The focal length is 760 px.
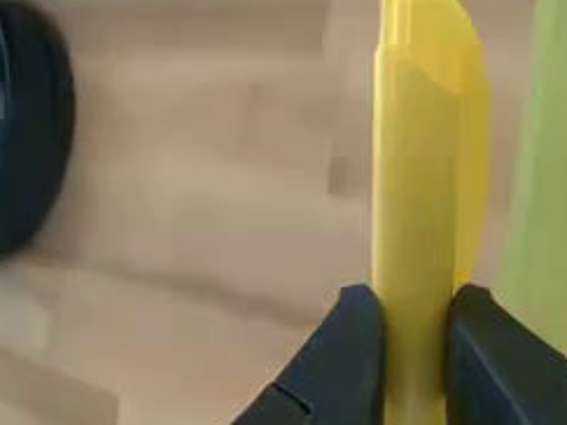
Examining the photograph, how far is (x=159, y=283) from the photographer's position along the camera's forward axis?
0.287 m

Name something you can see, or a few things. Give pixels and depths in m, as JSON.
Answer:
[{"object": "yellow pencil", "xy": [423, 159], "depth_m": 0.093}]

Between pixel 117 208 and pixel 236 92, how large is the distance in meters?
0.074

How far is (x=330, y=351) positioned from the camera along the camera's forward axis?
0.082 meters

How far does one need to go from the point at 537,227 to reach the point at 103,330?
18.3 centimetres

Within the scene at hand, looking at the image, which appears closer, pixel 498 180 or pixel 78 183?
pixel 498 180

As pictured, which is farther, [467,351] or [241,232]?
[241,232]

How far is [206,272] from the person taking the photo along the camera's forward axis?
10.70 inches

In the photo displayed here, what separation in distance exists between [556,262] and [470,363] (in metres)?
0.111

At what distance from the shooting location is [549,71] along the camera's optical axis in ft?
0.626

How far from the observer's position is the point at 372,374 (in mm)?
77

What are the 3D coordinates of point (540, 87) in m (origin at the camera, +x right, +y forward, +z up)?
(0.067, 0.193, 0.033)

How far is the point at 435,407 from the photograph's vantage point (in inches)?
3.88

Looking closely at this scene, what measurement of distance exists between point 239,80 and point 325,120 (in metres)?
0.043

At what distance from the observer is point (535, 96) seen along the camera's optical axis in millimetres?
194

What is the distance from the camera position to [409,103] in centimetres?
9.3

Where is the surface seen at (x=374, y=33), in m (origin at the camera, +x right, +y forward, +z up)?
(0.028, 0.232, 0.055)

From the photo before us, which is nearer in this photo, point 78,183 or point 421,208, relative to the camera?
point 421,208
